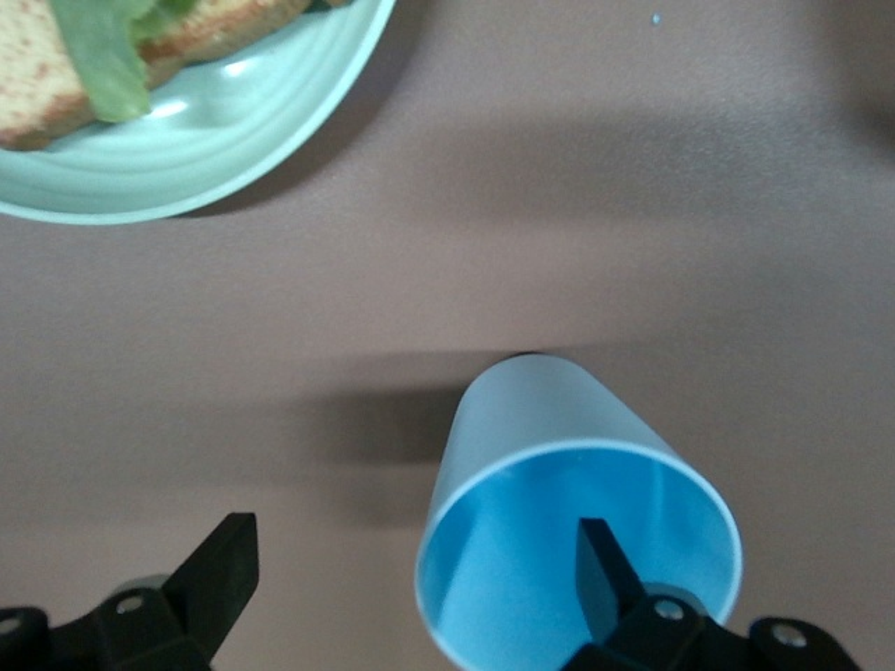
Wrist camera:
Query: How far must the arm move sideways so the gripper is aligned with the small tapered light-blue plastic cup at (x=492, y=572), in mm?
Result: right: 23
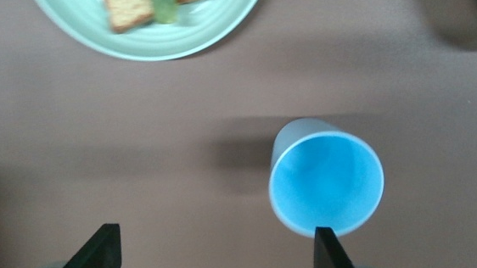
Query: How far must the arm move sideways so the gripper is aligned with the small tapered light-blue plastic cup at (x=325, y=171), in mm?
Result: right: 88
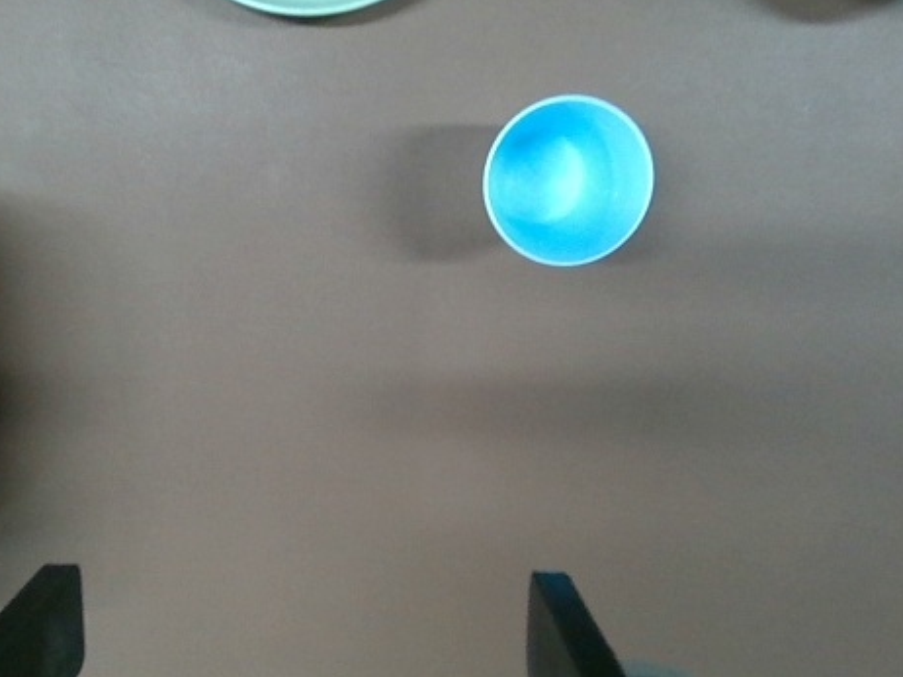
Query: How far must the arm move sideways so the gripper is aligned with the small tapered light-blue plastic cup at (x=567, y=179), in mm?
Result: right: 129
